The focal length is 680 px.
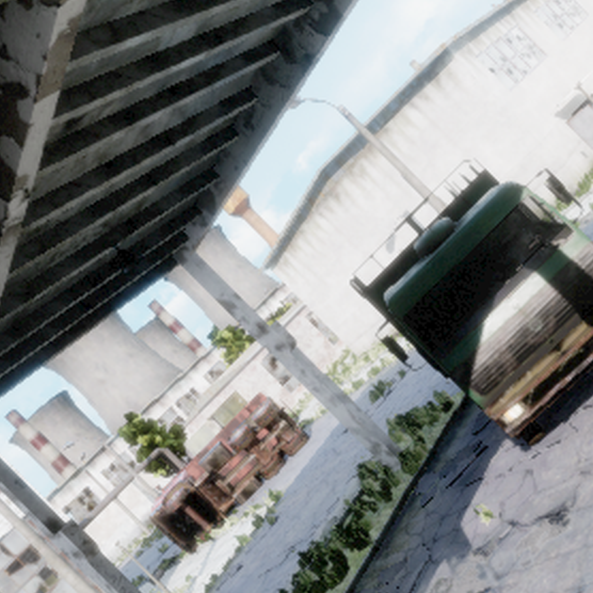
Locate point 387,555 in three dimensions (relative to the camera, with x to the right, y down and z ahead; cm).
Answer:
(177, 512, 1313)

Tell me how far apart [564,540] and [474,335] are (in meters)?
3.17

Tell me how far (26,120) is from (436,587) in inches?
345

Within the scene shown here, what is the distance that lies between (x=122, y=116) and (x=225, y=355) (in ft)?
193

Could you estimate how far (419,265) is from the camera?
11352 millimetres

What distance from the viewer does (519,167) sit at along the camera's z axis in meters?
29.0

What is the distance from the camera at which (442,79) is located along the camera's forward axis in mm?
28933

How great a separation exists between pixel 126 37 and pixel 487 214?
592cm

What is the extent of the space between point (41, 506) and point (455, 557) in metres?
7.61

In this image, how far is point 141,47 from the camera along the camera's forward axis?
9027mm

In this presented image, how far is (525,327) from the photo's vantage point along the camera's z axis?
1022cm

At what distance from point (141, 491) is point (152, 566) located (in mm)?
32404

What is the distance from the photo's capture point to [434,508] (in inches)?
519

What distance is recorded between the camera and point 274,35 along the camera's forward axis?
42.2 ft

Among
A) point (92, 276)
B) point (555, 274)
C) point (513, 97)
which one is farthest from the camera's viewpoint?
point (513, 97)

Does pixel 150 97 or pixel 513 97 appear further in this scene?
pixel 513 97

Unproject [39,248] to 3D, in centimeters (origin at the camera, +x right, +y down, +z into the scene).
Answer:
(-405, -72, 1076)

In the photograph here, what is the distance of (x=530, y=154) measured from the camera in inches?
1123

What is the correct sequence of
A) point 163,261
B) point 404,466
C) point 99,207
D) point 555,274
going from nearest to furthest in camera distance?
point 555,274, point 99,207, point 404,466, point 163,261

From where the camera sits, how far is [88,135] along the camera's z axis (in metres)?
9.63

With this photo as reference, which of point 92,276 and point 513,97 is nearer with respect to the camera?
point 92,276

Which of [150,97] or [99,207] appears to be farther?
[99,207]

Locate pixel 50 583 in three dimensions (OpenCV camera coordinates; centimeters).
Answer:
(-1472, 1721, 3967)
